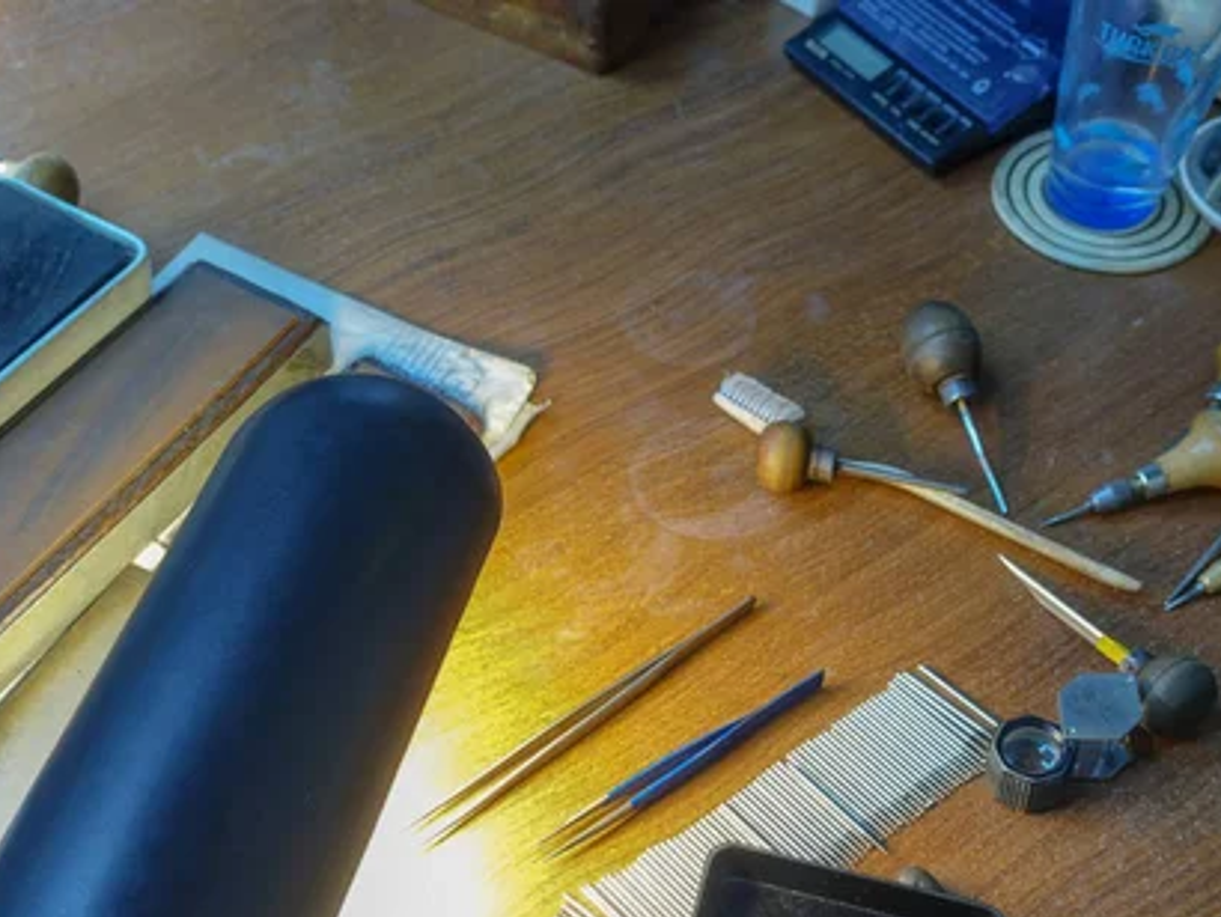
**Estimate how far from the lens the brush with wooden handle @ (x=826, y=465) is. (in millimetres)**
It's 1026 mm away.

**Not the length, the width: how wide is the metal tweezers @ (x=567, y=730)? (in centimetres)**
I'd estimate 1.0 cm.

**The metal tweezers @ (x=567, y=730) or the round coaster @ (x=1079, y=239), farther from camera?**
The round coaster, by depth.

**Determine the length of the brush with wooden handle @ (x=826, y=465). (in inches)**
I make the brush with wooden handle @ (x=826, y=465) about 7.1 in.

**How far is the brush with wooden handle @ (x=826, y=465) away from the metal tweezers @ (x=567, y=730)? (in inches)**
roughly 6.1 in

